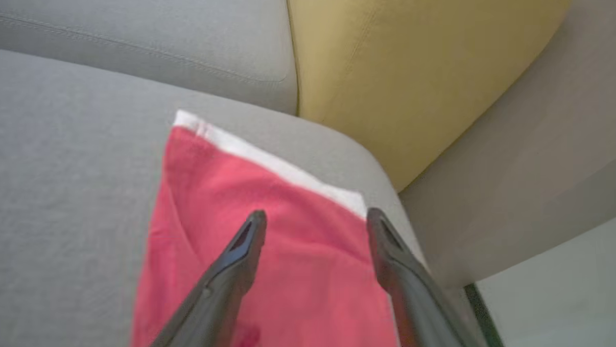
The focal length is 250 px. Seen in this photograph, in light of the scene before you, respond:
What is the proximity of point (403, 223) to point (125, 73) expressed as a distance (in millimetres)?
431

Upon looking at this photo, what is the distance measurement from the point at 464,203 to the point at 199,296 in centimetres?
55.0

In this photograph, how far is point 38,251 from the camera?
129mm

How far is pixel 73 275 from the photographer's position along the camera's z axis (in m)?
0.128

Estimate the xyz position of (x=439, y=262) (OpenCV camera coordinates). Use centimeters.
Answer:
(29.6, 20.0, 54.2)

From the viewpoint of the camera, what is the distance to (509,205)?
16.48 inches

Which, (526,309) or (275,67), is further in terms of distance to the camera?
(526,309)

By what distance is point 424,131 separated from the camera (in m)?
0.466

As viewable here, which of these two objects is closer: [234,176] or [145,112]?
[234,176]

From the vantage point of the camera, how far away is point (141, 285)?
0.446ft

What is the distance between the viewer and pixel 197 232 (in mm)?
175

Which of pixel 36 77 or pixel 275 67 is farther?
pixel 275 67

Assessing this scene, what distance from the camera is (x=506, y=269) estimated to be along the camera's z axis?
2.015ft

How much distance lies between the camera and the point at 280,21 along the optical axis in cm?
61.7

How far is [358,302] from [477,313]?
720mm

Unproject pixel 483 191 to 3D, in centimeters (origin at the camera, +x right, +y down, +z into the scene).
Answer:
(33.2, 3.4, 46.4)

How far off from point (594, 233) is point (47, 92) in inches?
34.42
